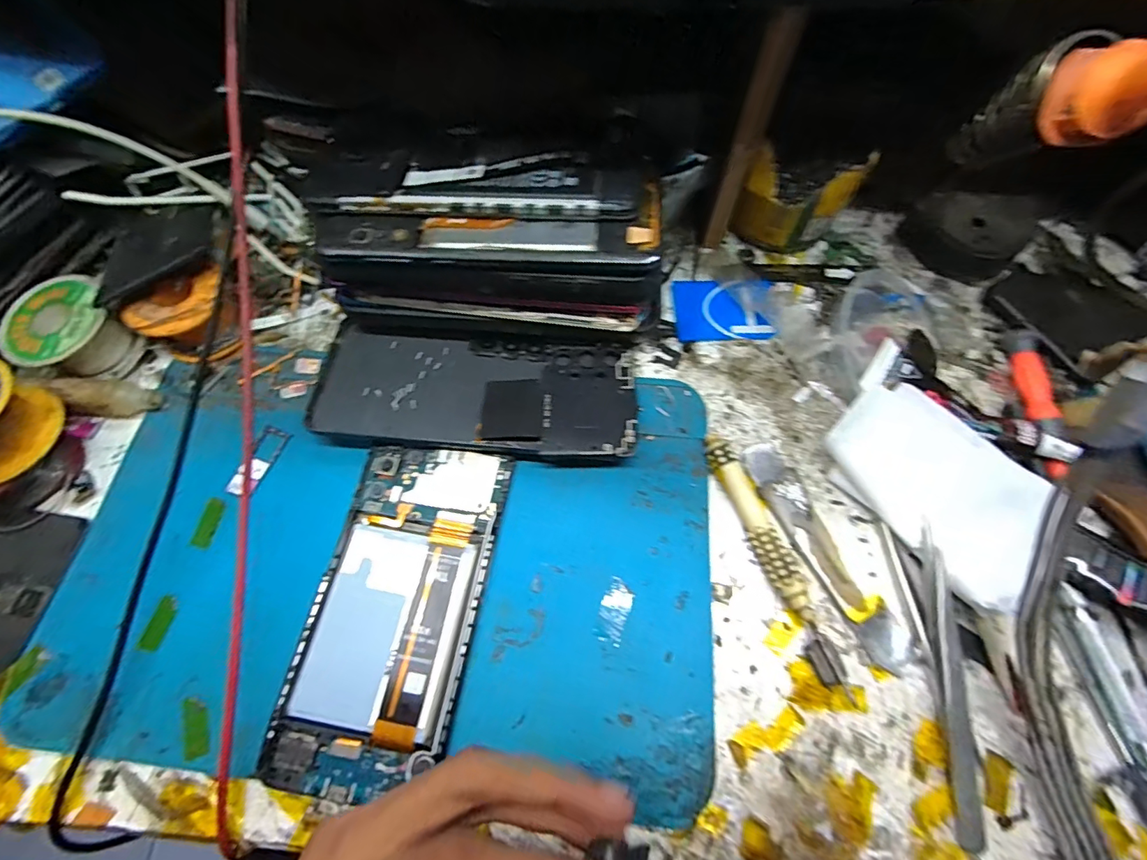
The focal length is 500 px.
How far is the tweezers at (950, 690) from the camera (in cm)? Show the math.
Edges: (927, 525), (975, 855)
True size parallel to the image plane ≈ 14.1 cm
Apparent size = √((975 - 927)² + (855 - 525)²) = 333 px
Depth = focal length × true size / apparent size = 500 × 14.1 / 333 = 21.2 cm
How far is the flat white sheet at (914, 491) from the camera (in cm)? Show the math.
Edges: (837, 422), (1031, 559)
True size parallel to the image plane ≈ 10.7 cm
Apparent size = √((1031 - 837)² + (559 - 422)²) = 237 px
Depth = focal length × true size / apparent size = 500 × 10.7 / 237 = 22.6 cm
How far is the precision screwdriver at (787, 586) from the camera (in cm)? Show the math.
Edges: (713, 436), (851, 703)
True size parallel to the image plane ≈ 14.0 cm
Apparent size = √((851 - 713)² + (703 - 436)²) = 301 px
Depth = focal length × true size / apparent size = 500 × 14.0 / 301 = 23.3 cm
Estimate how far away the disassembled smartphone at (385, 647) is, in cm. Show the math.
Edges: (437, 448), (338, 805)
True size parallel to the image plane ≈ 16.6 cm
Apparent size = √((437 - 338)² + (805 - 448)²) = 370 px
Depth = focal length × true size / apparent size = 500 × 16.6 / 370 = 22.4 cm
